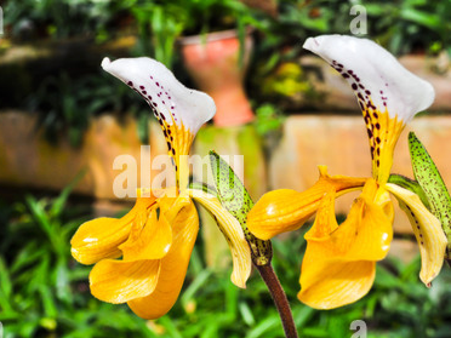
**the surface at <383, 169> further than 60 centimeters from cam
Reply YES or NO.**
NO

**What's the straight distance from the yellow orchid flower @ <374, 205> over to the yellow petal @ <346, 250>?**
About 2.0 centimeters, straight-line.

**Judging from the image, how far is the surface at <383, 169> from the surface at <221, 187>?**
That's roughly 6.4 centimeters.

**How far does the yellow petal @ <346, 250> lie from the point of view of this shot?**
Roughly 34.7 centimeters from the viewpoint.

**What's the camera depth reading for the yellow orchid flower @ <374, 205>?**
I'd estimate 34.7 centimeters.

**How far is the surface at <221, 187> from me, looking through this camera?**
36.8 centimeters.

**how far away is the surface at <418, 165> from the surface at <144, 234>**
It comes to 11.1 centimeters.

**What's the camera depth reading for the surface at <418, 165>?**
The surface at <418, 165> sits about 35.8 centimeters away.

